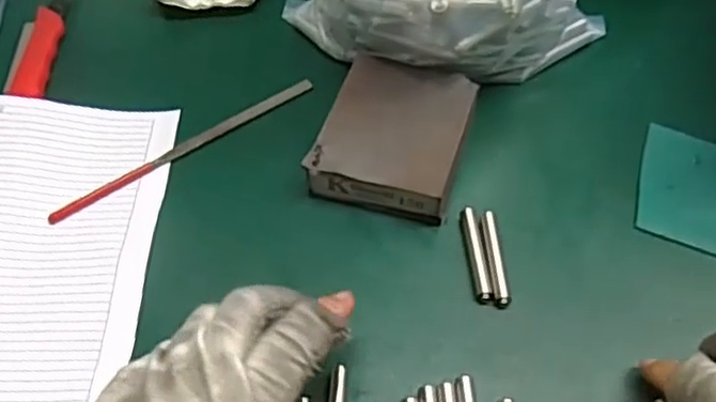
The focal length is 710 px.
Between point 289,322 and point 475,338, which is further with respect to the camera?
point 475,338

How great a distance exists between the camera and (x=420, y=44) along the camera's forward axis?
0.368 meters

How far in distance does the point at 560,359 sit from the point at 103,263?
0.218 meters

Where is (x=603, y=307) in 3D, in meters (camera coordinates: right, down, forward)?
(0.111, 0.048, 0.324)

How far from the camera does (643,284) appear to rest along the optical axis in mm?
329

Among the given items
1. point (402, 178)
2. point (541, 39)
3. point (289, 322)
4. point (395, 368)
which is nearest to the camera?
point (289, 322)

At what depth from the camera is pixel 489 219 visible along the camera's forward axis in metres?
0.346

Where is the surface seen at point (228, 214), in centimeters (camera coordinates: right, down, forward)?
(-6.6, 0.7, 36.3)

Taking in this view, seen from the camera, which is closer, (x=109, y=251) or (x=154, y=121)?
(x=109, y=251)

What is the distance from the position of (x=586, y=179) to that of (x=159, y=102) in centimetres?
24.1

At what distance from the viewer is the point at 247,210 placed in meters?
0.365

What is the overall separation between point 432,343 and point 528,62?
0.569 ft

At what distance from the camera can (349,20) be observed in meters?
0.383

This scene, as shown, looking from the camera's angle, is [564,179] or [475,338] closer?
[475,338]

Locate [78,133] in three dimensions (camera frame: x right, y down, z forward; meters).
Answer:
(-0.155, -0.038, 0.395)

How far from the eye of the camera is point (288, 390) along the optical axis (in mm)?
249

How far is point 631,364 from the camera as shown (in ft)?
0.997

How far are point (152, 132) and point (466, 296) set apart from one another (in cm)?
19.7

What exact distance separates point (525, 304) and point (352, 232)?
9.0 centimetres

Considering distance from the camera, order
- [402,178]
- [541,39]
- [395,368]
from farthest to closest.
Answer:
[541,39]
[402,178]
[395,368]

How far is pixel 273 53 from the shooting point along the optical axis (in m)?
0.432

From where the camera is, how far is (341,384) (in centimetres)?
30.2

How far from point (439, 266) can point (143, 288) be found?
5.56 inches
